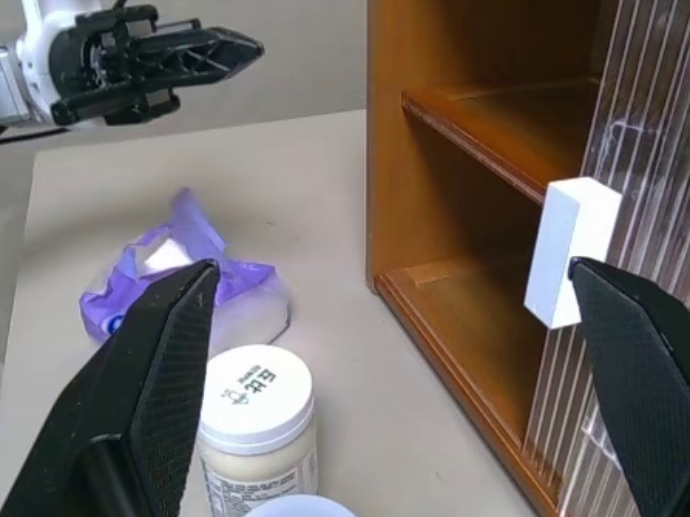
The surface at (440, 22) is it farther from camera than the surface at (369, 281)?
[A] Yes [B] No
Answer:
[B] No
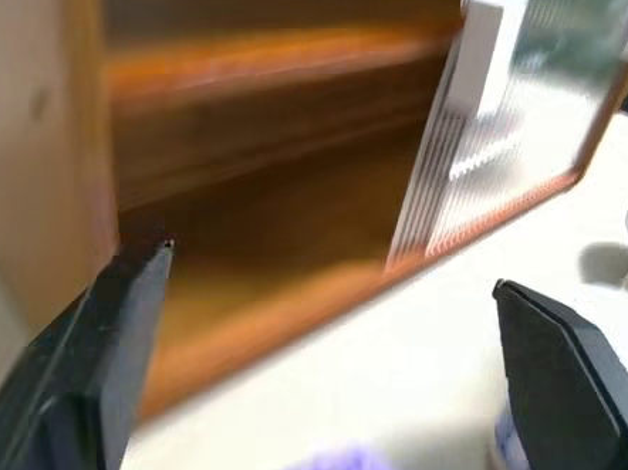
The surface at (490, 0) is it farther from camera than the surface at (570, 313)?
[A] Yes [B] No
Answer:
[A] Yes
